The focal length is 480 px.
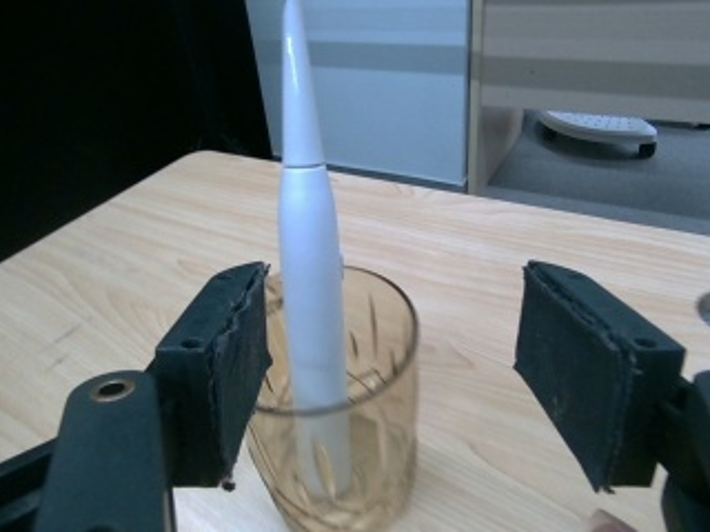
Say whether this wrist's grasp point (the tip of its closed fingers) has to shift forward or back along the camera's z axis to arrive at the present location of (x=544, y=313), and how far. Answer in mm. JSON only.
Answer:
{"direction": "back", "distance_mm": 22}

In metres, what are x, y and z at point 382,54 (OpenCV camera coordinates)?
(0.077, -0.587, 1.331)

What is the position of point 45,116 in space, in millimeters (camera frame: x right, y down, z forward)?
(-745, -361, 1150)

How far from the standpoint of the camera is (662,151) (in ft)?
5.184

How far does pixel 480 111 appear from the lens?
4.336 feet

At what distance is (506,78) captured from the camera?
4.063ft

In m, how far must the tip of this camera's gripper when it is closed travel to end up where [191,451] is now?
0.056

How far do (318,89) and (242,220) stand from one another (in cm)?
116.1

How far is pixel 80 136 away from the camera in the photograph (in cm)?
123.7

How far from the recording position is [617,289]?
1.043ft

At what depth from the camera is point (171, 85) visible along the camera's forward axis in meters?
1.405

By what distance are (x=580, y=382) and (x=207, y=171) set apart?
51.9 cm

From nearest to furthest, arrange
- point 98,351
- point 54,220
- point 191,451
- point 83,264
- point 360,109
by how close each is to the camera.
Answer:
1. point 191,451
2. point 98,351
3. point 83,264
4. point 54,220
5. point 360,109

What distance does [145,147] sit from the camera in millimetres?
1398

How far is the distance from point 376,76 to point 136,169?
0.743 metres

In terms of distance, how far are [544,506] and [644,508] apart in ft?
0.137

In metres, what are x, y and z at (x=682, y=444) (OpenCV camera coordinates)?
(0.045, 0.024, 0.066)

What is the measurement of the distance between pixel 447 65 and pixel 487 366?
115.1 cm

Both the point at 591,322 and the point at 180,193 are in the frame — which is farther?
the point at 180,193

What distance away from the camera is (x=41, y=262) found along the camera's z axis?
0.427 meters

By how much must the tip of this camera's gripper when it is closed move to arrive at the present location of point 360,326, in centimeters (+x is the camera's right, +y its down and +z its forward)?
(-0.6, 2.1, 10.2)

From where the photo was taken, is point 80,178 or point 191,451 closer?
point 191,451

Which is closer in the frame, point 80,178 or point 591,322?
point 591,322

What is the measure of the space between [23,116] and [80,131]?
0.140m

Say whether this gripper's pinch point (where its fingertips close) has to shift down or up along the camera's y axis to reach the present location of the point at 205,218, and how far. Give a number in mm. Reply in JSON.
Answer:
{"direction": "up", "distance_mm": 52}

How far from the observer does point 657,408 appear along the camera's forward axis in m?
0.070

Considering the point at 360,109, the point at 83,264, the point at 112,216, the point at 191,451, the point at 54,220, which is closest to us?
the point at 191,451
